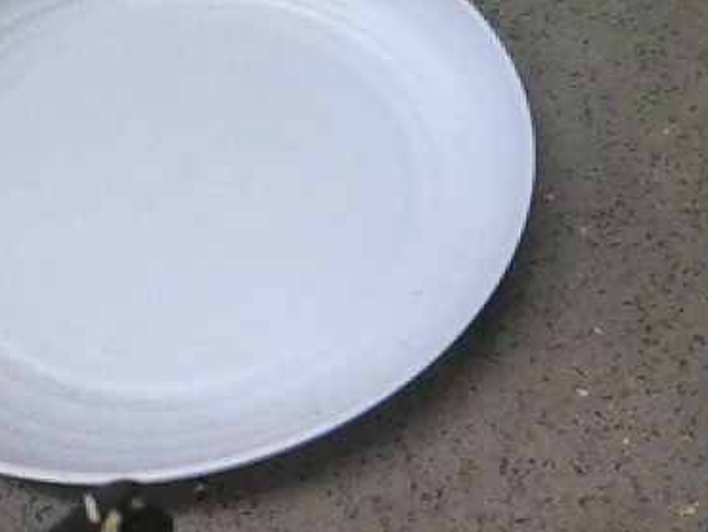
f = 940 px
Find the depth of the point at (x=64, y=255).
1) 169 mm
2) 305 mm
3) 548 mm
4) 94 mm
2) 305 mm
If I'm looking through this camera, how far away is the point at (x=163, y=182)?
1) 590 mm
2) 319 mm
2) 319 mm
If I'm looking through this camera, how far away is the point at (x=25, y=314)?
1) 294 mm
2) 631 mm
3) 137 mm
1) 294 mm
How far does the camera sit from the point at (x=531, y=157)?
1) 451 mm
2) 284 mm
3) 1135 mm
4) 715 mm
2) 284 mm
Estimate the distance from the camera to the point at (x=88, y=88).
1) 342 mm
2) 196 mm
1) 342 mm
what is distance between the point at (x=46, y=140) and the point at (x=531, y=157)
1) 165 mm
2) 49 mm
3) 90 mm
1) 165 mm
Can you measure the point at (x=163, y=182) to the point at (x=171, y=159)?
10 mm
